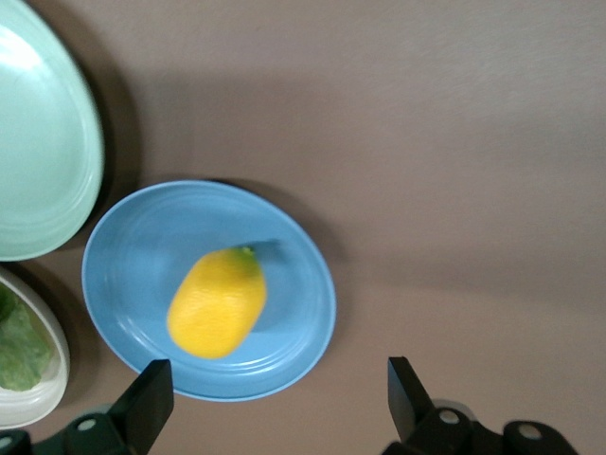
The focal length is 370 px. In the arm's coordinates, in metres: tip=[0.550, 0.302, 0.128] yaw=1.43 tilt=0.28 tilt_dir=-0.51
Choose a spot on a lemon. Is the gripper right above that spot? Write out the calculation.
Lemon: pixel (218, 303)
Going straight down, the gripper lands at: (304, 253)
Gap right in the image ≈ -0.052 m
Gap up in the image ≈ -0.016 m
Image right, in the arm's axes = (cos(yaw), sin(yaw)) = (cos(1.43), sin(1.43)) = (0.140, 0.990)
Image up, in the arm's axes = (-sin(yaw), cos(yaw)) = (-0.990, 0.140)
Move = gap right · image right + gap up · image up = -0.052 · (0.140, 0.990) + (-0.016) · (-0.990, 0.140) = (0.009, -0.054) m
Target = tip + move = (0.550, 0.302) + (0.009, -0.054) = (0.559, 0.248) m
Length of the move = √(0.009² + (-0.054)²) = 0.055 m
Lined up (within 0.02 m)? 0.055 ≥ 0.02, so no
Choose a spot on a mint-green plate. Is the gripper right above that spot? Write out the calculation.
Mint-green plate: pixel (51, 137)
Going straight down, the gripper lands at: (304, 253)
Gap right in the image ≈ -0.178 m
Gap up in the image ≈ 0.083 m
Image right, in the arm's axes = (cos(yaw), sin(yaw)) = (cos(1.43), sin(1.43)) = (0.140, 0.990)
Image up, in the arm's axes = (-sin(yaw), cos(yaw)) = (-0.990, 0.140)
Move = gap right · image right + gap up · image up = -0.178 · (0.140, 0.990) + 0.083 · (-0.990, 0.140) = (-0.107, -0.165) m
Target = tip + move = (0.550, 0.302) + (-0.107, -0.165) = (0.443, 0.137) m
Length of the move = √((-0.107)² + (-0.165)²) = 0.197 m
Lined up (within 0.02 m)? 0.197 ≥ 0.02, so no
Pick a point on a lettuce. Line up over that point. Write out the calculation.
Lettuce: pixel (26, 353)
Going straight down, the gripper lands at: (304, 253)
Gap right in the image ≈ -0.247 m
Gap up in the image ≈ -0.103 m
Image right, in the arm's axes = (cos(yaw), sin(yaw)) = (cos(1.43), sin(1.43)) = (0.140, 0.990)
Image up, in the arm's axes = (-sin(yaw), cos(yaw)) = (-0.990, 0.140)
Move = gap right · image right + gap up · image up = -0.247 · (0.140, 0.990) + (-0.103) · (-0.990, 0.140) = (0.067, -0.259) m
Target = tip + move = (0.550, 0.302) + (0.067, -0.259) = (0.617, 0.043) m
Length of the move = √(0.067² + (-0.259)²) = 0.268 m
Lined up before the move (within 0.02 m)? 0.268 ≥ 0.02, so no
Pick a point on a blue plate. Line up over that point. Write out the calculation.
Blue plate: pixel (146, 244)
Going straight down, the gripper lands at: (304, 253)
Gap right in the image ≈ -0.123 m
Gap up in the image ≈ 0.003 m
Image right, in the arm's axes = (cos(yaw), sin(yaw)) = (cos(1.43), sin(1.43)) = (0.140, 0.990)
Image up, in the arm's axes = (-sin(yaw), cos(yaw)) = (-0.990, 0.140)
Move = gap right · image right + gap up · image up = -0.123 · (0.140, 0.990) + 0.003 · (-0.990, 0.140) = (-0.020, -0.121) m
Target = tip + move = (0.550, 0.302) + (-0.020, -0.121) = (0.530, 0.181) m
Length of the move = √((-0.020)² + (-0.121)²) = 0.123 m
Lined up before the move (within 0.02 m)? 0.123 ≥ 0.02, so no
